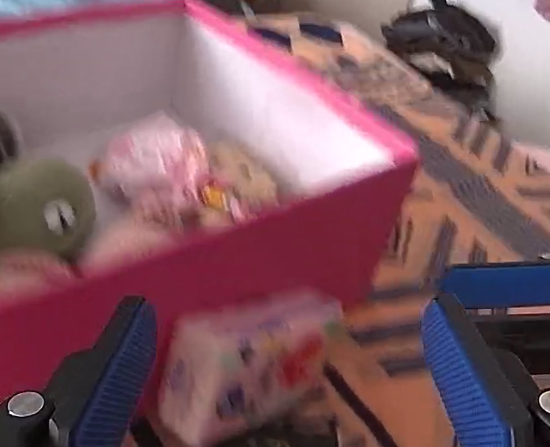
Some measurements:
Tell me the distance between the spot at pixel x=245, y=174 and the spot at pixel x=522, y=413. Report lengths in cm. 25.4 centimetres.
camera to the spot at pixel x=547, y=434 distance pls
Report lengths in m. 0.069 metres.
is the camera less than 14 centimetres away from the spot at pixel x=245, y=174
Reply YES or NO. NO.
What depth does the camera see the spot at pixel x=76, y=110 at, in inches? 14.3 inches.
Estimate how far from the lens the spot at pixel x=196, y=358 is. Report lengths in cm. 17.9 centimetres.
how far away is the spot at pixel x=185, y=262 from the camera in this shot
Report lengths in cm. 16.8 centimetres.
